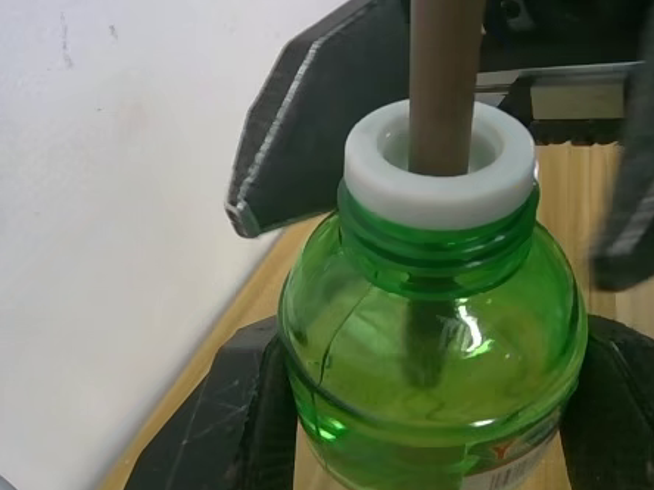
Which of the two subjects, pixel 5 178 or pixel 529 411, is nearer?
pixel 529 411

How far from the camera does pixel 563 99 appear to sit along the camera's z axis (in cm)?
11.0

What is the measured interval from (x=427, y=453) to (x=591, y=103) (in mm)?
75

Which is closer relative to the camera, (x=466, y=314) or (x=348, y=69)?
(x=466, y=314)

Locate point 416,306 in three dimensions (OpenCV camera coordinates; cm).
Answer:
(1.0, 0.7, 6.7)

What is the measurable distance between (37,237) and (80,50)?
0.08 metres

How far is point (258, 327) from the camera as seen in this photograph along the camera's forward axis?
0.277 feet

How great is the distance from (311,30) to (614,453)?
0.246 feet

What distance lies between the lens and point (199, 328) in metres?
0.38

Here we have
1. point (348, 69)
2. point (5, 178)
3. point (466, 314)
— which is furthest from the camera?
point (5, 178)

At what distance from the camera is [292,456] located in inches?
3.14

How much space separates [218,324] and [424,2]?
350 mm

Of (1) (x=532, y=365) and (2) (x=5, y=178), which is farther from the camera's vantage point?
(2) (x=5, y=178)

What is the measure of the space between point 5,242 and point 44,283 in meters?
0.03

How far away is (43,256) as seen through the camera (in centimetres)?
25.6

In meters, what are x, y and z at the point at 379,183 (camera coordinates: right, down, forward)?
(0.006, -0.006, 0.060)

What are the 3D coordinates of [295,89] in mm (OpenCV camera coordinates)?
(-4, -22, 84)

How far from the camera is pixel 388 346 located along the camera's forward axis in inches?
2.71

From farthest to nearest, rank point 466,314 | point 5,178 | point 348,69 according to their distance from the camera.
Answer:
point 5,178 → point 348,69 → point 466,314

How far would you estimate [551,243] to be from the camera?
7.5cm

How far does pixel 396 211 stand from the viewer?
6.0 centimetres

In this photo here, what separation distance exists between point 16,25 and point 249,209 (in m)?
0.20

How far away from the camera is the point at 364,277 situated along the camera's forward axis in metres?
0.07
